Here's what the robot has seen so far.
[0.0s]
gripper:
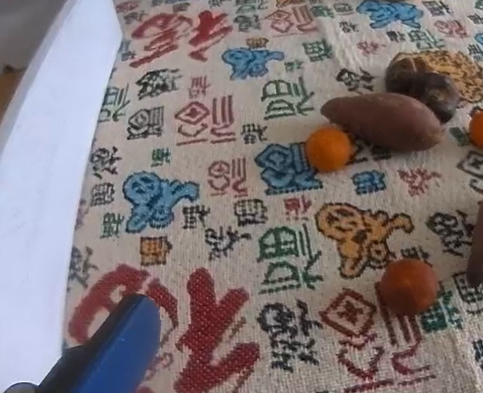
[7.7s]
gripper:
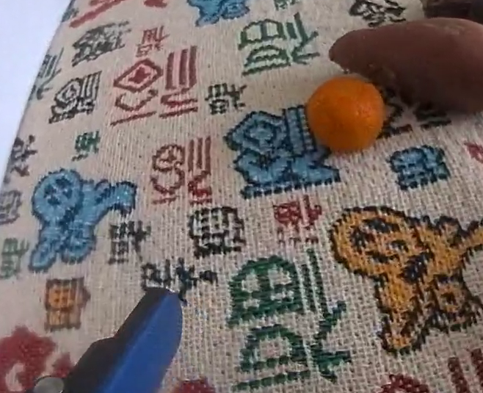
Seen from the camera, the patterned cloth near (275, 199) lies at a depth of 18 cm.
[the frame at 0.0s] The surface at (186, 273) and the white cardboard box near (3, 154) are 13 cm apart.
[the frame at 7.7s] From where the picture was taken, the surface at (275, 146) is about 20 cm away.
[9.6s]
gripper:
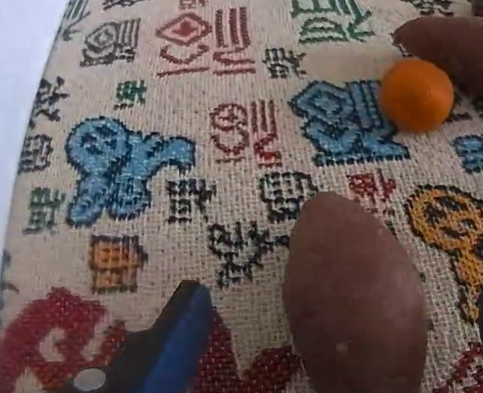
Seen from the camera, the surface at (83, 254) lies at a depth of 16 cm.
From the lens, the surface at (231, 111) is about 20 cm away.
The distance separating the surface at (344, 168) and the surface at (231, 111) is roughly 6 cm.
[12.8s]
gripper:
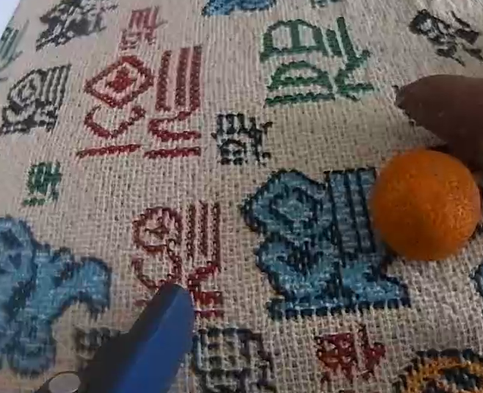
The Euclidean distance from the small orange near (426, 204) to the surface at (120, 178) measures 10 cm.
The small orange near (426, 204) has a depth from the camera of 11 cm.
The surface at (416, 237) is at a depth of 11 cm.
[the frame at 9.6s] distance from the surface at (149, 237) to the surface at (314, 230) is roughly 6 cm
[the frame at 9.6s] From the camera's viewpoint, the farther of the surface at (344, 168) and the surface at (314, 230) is the surface at (344, 168).
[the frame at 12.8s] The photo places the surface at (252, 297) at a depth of 13 cm.
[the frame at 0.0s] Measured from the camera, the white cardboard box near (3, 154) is 23 cm away.
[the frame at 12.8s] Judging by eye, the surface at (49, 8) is 23 cm from the camera.
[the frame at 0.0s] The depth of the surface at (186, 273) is 28 cm.
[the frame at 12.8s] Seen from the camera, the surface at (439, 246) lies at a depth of 11 cm.
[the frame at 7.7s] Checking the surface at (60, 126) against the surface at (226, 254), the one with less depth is the surface at (226, 254).
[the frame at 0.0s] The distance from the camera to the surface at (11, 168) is 24 cm.
